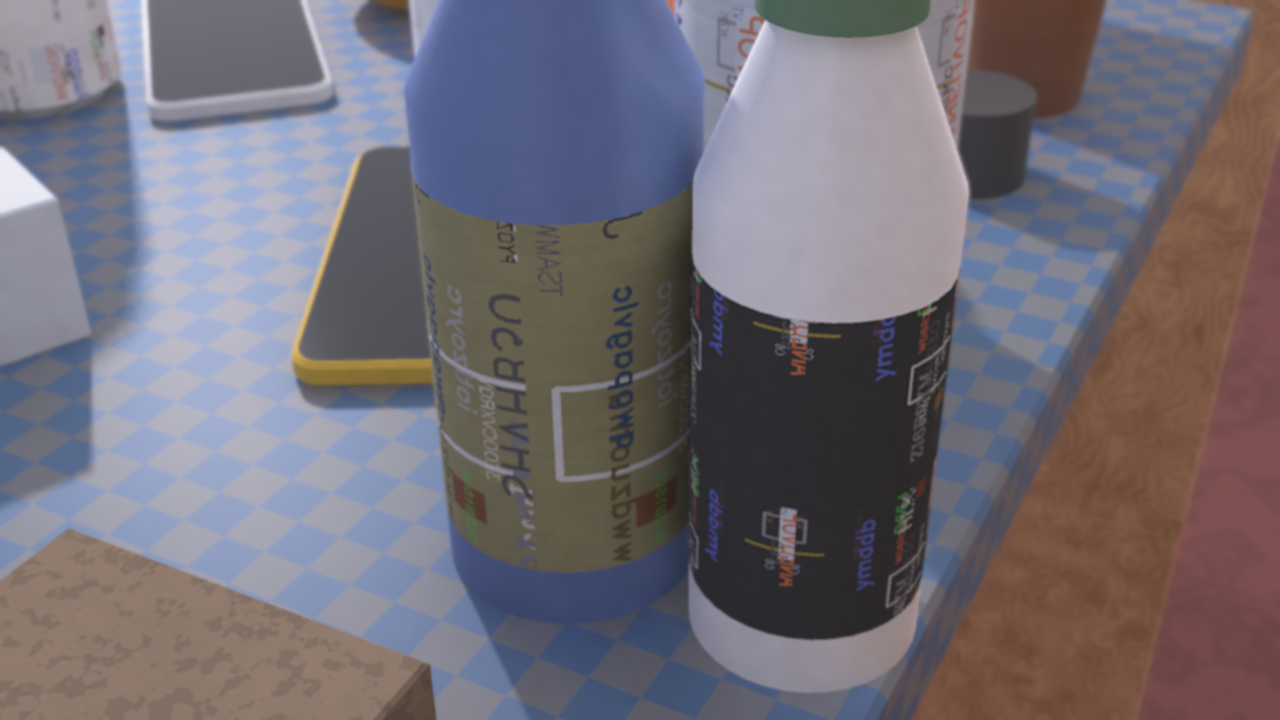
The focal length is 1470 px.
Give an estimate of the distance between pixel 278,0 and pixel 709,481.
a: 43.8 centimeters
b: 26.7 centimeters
a
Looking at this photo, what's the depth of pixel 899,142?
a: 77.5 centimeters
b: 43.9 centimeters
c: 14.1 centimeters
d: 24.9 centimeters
d
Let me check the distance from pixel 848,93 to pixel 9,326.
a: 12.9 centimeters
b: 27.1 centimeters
b
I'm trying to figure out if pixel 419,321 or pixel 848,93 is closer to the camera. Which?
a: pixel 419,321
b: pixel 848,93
b
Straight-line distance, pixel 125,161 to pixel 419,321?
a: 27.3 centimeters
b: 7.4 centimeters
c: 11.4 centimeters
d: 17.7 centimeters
d
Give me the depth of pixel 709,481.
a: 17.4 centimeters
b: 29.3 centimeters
b
